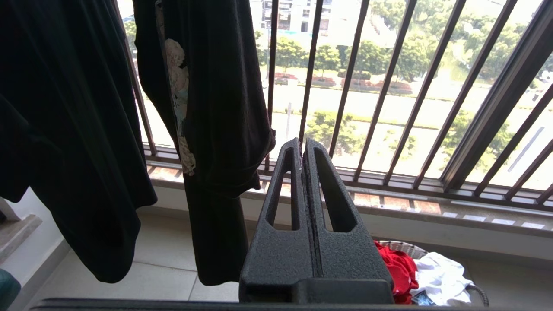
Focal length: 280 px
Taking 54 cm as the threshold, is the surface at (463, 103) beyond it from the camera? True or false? True.
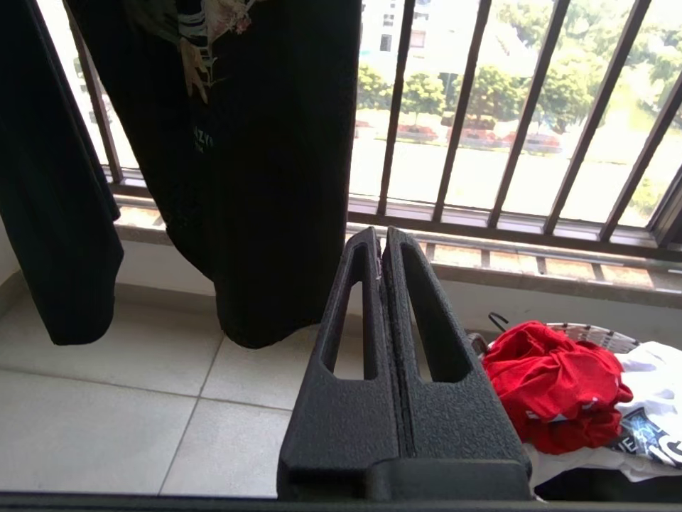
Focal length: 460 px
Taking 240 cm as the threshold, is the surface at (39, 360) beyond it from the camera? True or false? False.
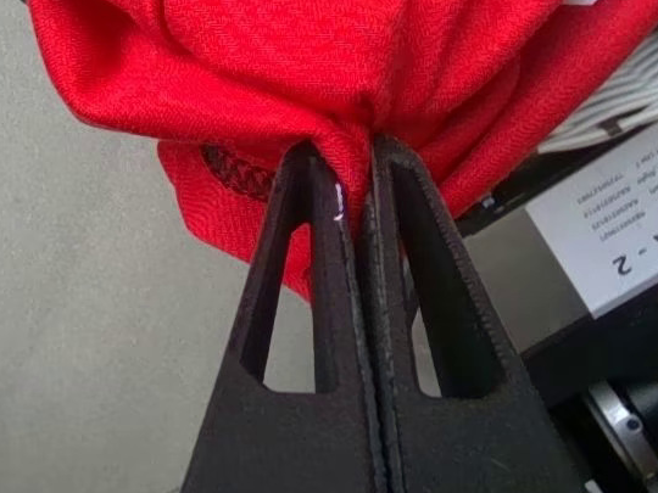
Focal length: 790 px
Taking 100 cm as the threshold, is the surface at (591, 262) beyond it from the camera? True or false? False.
